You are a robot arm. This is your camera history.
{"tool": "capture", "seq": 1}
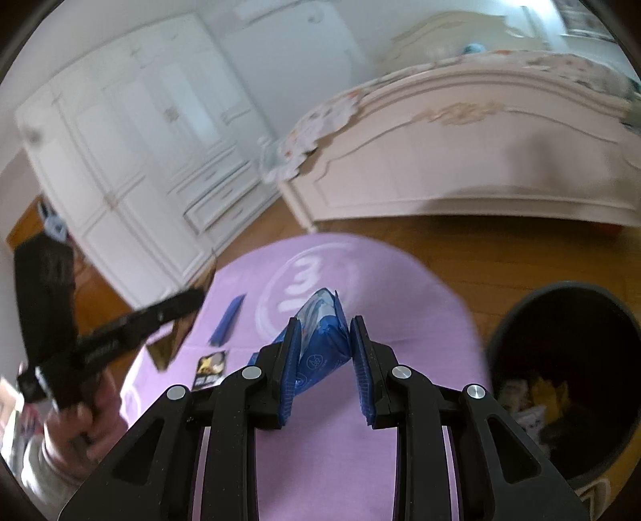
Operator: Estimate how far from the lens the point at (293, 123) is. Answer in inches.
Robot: 95.5 inches.
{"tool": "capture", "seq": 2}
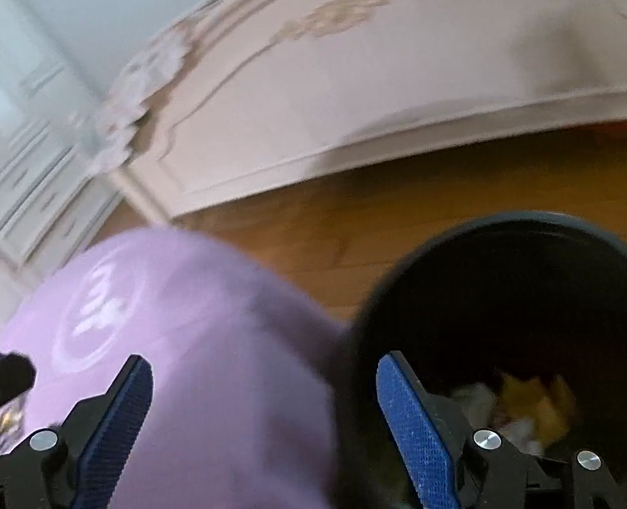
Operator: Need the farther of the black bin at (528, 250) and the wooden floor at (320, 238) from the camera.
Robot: The wooden floor.
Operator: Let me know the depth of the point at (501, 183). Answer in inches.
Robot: 37.6 inches.
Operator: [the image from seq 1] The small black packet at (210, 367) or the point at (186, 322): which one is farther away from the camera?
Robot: The small black packet at (210, 367).
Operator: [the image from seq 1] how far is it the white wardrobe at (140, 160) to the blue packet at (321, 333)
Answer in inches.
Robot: 87.8 inches.
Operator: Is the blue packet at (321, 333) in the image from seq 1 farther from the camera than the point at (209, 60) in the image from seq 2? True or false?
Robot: False.
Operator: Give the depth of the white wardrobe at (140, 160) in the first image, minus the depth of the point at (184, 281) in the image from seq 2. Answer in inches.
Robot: 47.8 inches.
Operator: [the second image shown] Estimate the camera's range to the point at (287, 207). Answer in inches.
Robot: 53.6 inches.
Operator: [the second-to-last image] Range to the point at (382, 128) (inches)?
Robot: 30.7 inches.
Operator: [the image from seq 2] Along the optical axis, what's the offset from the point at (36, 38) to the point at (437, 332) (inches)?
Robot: -57.8 inches.
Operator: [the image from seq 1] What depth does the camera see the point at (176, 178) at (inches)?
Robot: 69.5 inches.
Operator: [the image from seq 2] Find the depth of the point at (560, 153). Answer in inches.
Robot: 35.9 inches.
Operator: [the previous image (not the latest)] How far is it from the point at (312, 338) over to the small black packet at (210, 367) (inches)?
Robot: 9.4 inches.
